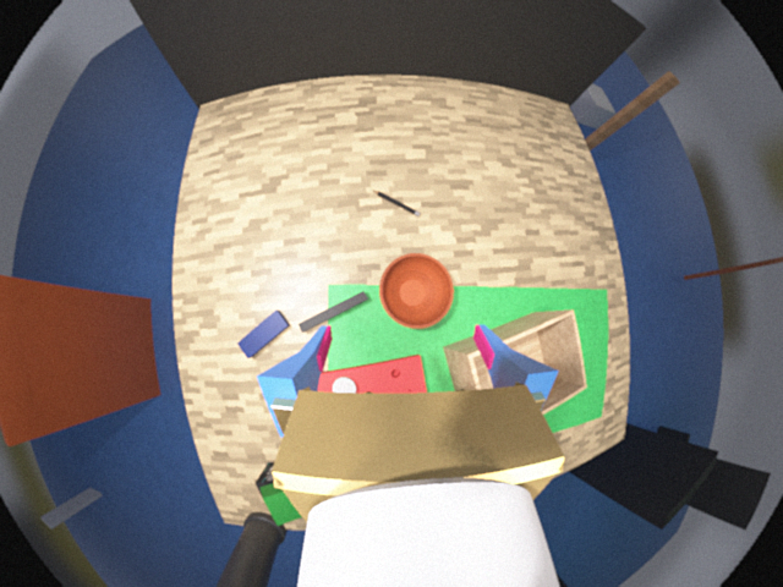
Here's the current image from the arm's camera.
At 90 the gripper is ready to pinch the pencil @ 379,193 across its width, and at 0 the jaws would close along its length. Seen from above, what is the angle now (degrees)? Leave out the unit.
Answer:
28
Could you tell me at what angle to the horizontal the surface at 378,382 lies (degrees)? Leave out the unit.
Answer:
0
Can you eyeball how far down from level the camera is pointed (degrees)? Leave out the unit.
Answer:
82
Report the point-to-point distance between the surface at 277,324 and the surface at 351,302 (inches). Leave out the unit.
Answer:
5.0
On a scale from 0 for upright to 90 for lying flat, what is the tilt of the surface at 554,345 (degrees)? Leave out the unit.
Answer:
0
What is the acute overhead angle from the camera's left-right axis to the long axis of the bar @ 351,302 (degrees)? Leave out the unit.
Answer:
27
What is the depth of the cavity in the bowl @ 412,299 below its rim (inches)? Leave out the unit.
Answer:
1.5
